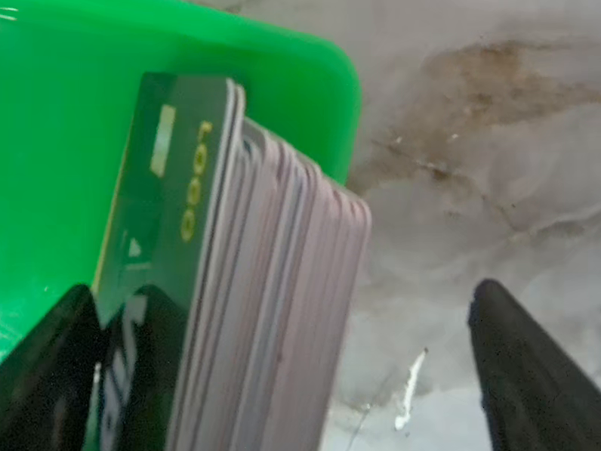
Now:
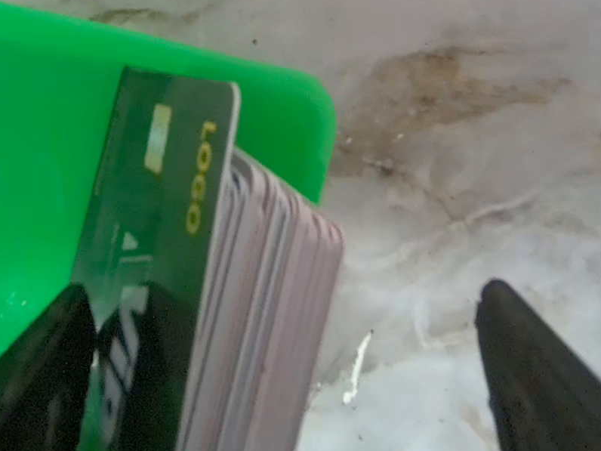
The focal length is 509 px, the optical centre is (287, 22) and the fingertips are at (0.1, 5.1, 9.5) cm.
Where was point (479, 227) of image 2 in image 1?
[545, 238]
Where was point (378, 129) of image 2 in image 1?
[430, 129]
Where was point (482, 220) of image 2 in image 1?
[548, 231]
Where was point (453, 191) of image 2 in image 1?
[514, 198]
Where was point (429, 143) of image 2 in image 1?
[486, 145]
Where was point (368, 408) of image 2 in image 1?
[422, 435]
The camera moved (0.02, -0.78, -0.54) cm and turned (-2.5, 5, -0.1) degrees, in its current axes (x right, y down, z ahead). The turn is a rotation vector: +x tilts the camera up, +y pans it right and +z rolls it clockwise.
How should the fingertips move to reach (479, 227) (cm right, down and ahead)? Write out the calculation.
Match in image 1: (545, 238)
Lens distortion: small
Corrected for the turn = (545, 238) rotated by (2.5, -5, 0.1) degrees = (487, 205)
Parallax in y = 205 - 227 = -22 px
Pixels from centre = 205 - 22 = 183 px
Depth = (focal length × move down - pixels from centre × move ahead) / parallax = (509 × (-0.78) - 183 × (-0.54)) / (-22) = (-397.02 - (-98.82)) / (-22) = -298.2 / (-22) = 13.6 cm
Right of the camera ≈ 5.1 cm
Down from the camera ≈ 5.1 cm
From the fingertips = (right, down, depth) - fingertips = (5.1, 5.1, 13.6) - (0.1, 5.1, 9.5) = (5.0, 0.0, 4.1) cm
Is that point where the fingertips would close? no
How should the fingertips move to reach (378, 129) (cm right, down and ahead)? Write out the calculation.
Match in image 1: (430, 129)
Lens distortion: small
Corrected for the turn = (430, 129) rotated by (2.5, -5, 0.1) degrees = (382, 104)
Parallax in y = 104 - 129 = -25 px
Pixels from centre = 104 - 22 = 82 px
Depth = (focal length × move down - pixels from centre × move ahead) / parallax = (509 × (-0.78) - 82 × (-0.54)) / (-25) = (-397.02 - (-44.28)) / (-25) = -352.74 / (-25) = 14.1 cm
Right of the camera ≈ 2.5 cm
Down from the camera ≈ 2.8 cm
From the fingertips = (right, down, depth) - fingertips = (2.5, 2.8, 14.1) - (0.1, 5.1, 9.5) = (2.4, -2.3, 4.6) cm
Is that point where the fingertips would close? no
